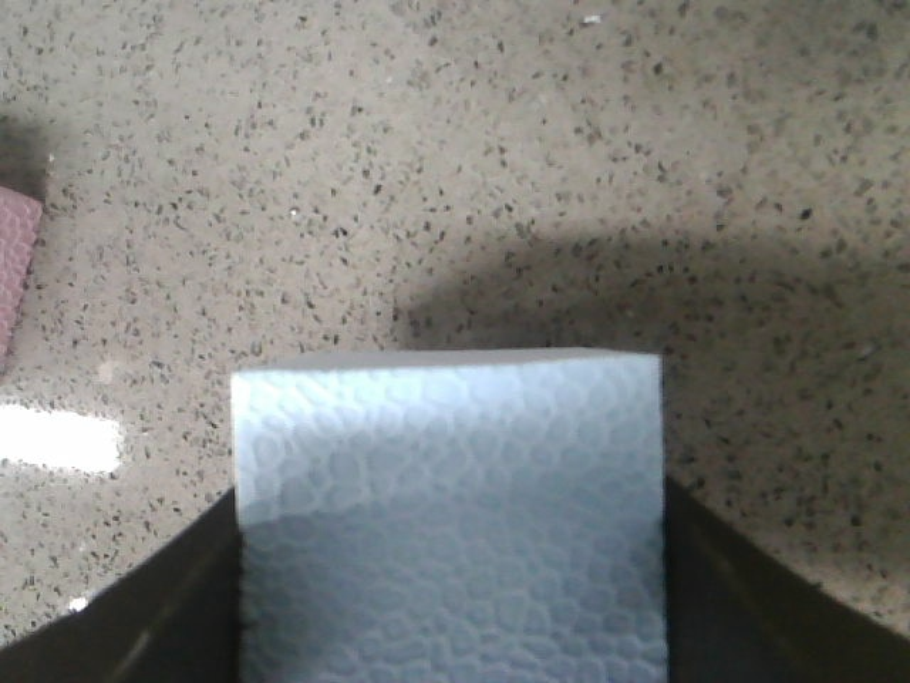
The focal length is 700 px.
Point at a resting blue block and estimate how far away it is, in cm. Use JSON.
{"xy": [450, 512], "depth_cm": 9.5}
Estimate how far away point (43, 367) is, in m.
0.215
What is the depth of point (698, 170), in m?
0.159
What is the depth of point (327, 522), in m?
0.095
